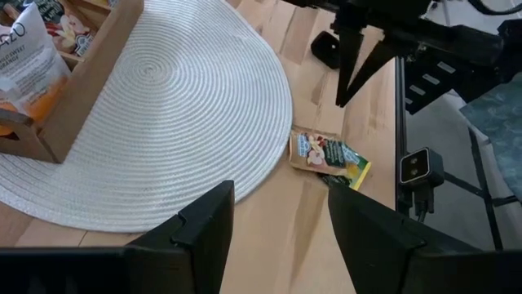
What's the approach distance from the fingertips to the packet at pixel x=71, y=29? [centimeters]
Roughly 19.6cm
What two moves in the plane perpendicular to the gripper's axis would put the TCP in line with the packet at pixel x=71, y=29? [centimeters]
Left 20.7cm, then up 7.9cm
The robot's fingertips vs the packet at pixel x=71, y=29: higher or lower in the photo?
Lower
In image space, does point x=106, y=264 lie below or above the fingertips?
Below
